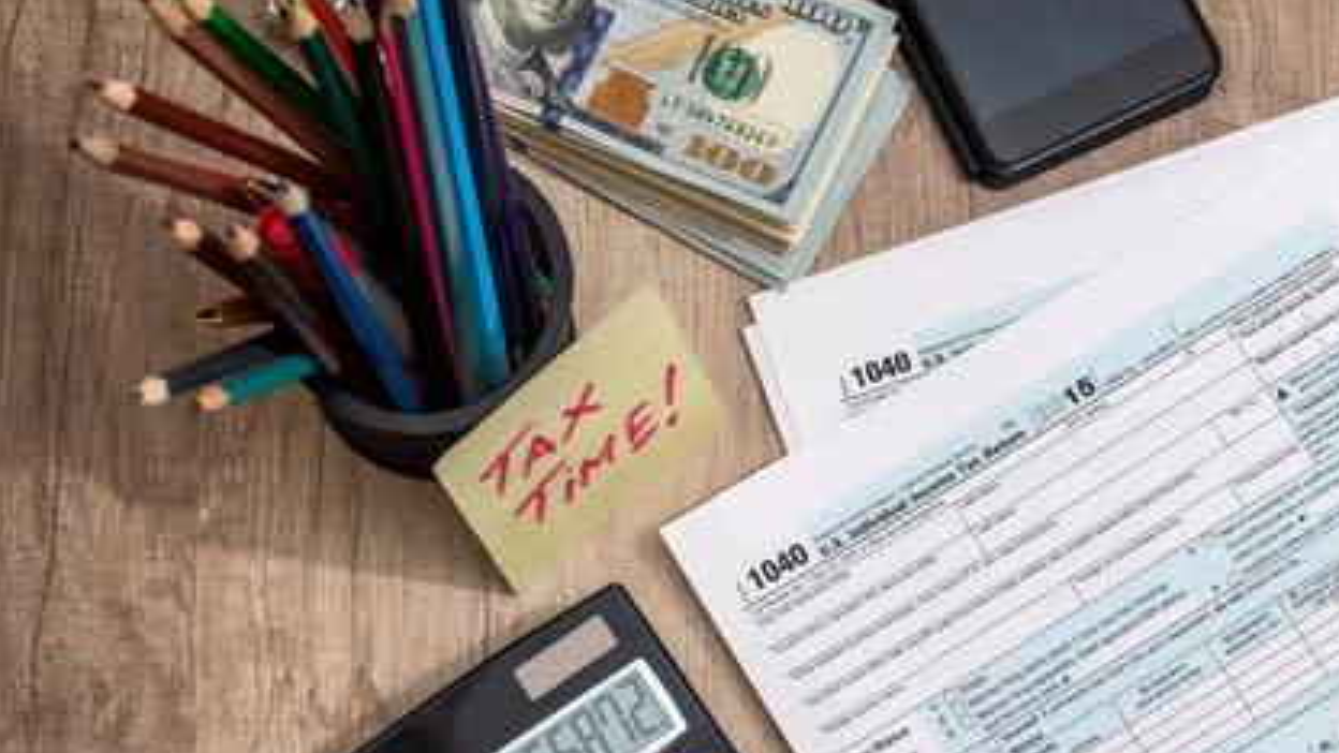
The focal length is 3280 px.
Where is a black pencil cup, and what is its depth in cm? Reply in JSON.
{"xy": [455, 423], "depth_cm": 81.4}
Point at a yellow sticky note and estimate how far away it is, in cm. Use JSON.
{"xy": [580, 439], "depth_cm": 84.0}
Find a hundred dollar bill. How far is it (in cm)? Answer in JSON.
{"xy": [629, 30], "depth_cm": 89.0}
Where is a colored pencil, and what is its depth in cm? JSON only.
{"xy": [481, 127], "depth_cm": 76.8}
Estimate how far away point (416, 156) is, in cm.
76.3
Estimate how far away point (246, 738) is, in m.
0.861
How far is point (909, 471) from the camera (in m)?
0.888
